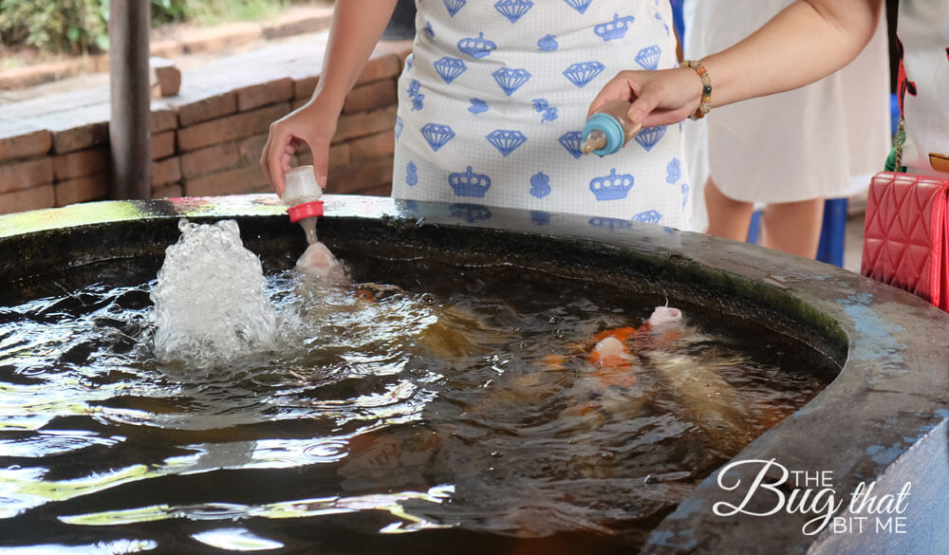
How wide does the hand have to open to take the baby bottle at [303, 199] (centimetres)? A rough figure will do.
My estimate is 5 centimeters.

camera to the beaded bracelet distance pls
(in centimetres) A rough figure will do.
Somewhere near 176 centimeters.

How far is the baby bottle at [303, 199] away from the beaded bracelet at [705, 88] (centimetres)? A rough figure will do.
I'd say 49 centimeters.

What does the beaded bracelet measure lengthwise (centimetres)? A rough figure will do.
Maybe 6 centimeters.

